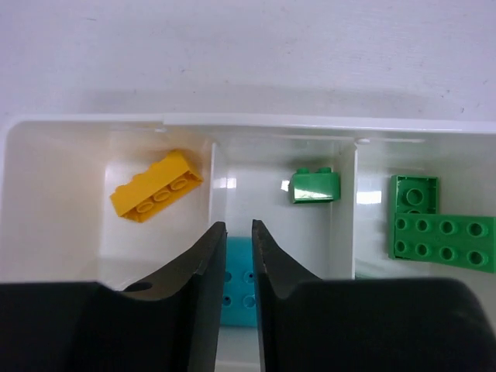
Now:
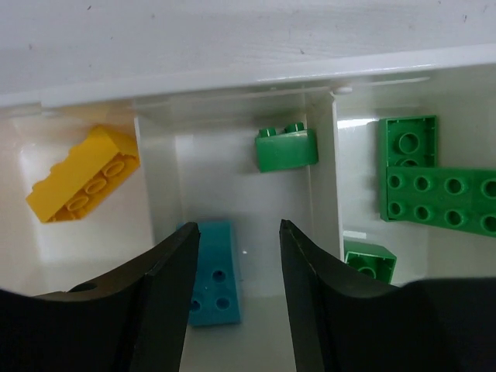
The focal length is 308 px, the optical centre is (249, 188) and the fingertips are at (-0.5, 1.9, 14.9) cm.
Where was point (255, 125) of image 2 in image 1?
[293, 168]
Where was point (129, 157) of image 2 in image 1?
[191, 177]
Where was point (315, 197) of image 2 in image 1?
[334, 230]
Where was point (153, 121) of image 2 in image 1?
[220, 151]
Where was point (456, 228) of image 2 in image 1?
[448, 262]
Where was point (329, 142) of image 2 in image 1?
[350, 183]
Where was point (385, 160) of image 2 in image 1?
[394, 207]
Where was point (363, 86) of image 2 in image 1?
[380, 140]
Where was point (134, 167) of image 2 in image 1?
[193, 186]
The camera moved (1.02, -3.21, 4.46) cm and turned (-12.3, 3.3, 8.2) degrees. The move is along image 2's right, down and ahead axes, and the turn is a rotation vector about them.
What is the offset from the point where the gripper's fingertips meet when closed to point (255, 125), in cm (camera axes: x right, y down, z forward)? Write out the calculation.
Same point in image 1: (293, 168)
Lens distortion: small
Without the rotation = (293, 168) rotated by (12.3, -3.3, -8.2) degrees = (268, 95)
Shift in y = 95 − 125 = -30 px
Pixels from centre = 95 − 188 = -93 px
Depth = (focal length × move down − pixels from centre × move ahead) ÷ shift = (308 × (-3.21) − (-93) × 4.46) ÷ (-30) = (-988.68 − (-414.78)) ÷ (-30) = -573.9 ÷ (-30) = 19.1 cm
Right of the camera = (x − centre x) × depth ÷ focal length = (255 − 249) × 19.1 ÷ 308 = 0.4 cm
Down from the camera = (y − centre y) × depth ÷ focal length = (125 − 188) × 19.1 ÷ 308 = -3.9 cm
Offset = (right, down, depth) − fingertips = (0.4, -3.9, 19.1) − (-0.5, 1.9, 14.9) = (0.9, -5.8, 4.2) cm
Between the fingers? no
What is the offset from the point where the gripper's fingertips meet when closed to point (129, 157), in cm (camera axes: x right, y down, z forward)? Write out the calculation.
Same point in image 1: (191, 177)
Lens distortion: small
Without the rotation = (191, 177) rotated by (12.3, -3.3, -8.2) degrees = (165, 119)
Shift in y = 119 − 157 = -38 px
Pixels from centre = 119 − 188 = -69 px
Depth = (focal length × move down − pixels from centre × move ahead) ÷ shift = (308 × (-3.21) − (-69) × 4.46) ÷ (-38) = (-988.68 − (-307.74)) ÷ (-38) = -680.94 ÷ (-38) = 17.9 cm
Right of the camera = (x − centre x) × depth ÷ focal length = (129 − 249) × 17.9 ÷ 308 = -7.0 cm
Down from the camera = (y − centre y) × depth ÷ focal length = (157 − 188) × 17.9 ÷ 308 = -1.8 cm
Offset = (right, down, depth) − fingertips = (-7.0, -1.8, 17.9) − (-0.5, 1.9, 14.9) = (-6.5, -3.7, 3.0) cm
Between the fingers? no
